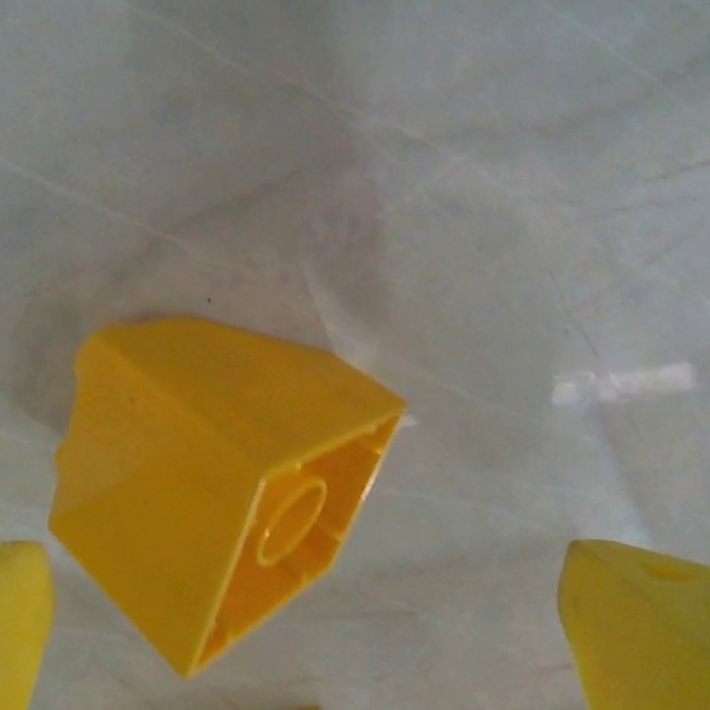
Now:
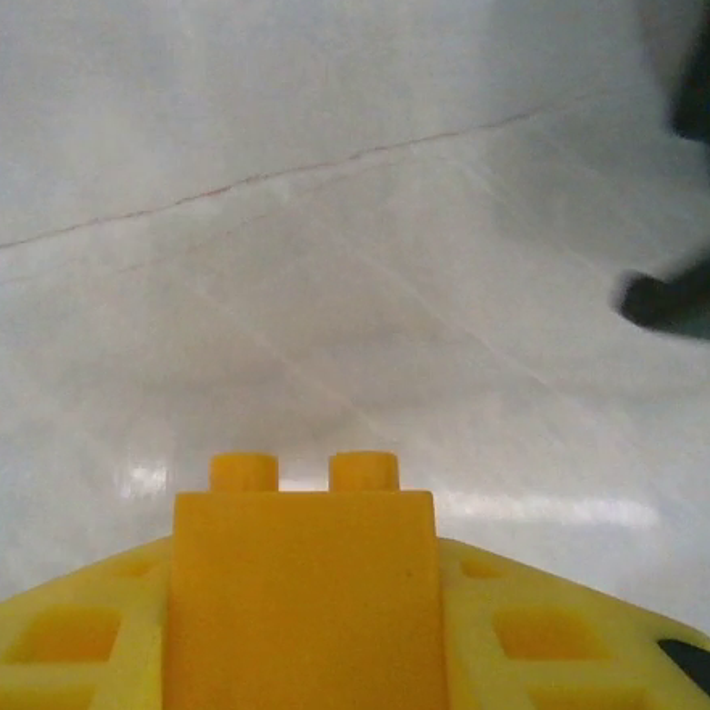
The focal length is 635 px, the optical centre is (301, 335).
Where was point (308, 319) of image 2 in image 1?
[50, 111]
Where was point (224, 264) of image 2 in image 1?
out of view
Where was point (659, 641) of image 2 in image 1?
on the gripper
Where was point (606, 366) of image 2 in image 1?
[498, 89]
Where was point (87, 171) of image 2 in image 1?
out of view
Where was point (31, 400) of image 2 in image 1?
out of view
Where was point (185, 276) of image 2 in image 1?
out of view
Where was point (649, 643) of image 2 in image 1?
on the gripper
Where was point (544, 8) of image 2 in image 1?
out of view
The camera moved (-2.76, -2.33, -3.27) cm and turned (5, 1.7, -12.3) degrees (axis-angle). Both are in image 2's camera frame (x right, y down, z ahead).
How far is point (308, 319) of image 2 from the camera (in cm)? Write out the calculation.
Match in image 1: (50, 111)
Lens distortion: small
Without the rotation = (50, 111) rotated by (-5, -1.7, 12.3) degrees = (83, 120)
Shift in x = 83 - 308 = -225 px
Pixels from centre = 83 - 301 = -218 px
Depth = (focal length * move right - pixels from centre * move ahead) / shift = (635 * (-2.76) - (-218) * (-3.27)) / (-225) = (-1752.6 - 712.86) / (-225) = -2465.46 / (-225) = 11.0 cm
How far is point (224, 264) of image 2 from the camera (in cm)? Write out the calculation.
Match in image 1: out of view, so can't triangulate
Estimated depth: about 10.5 cm
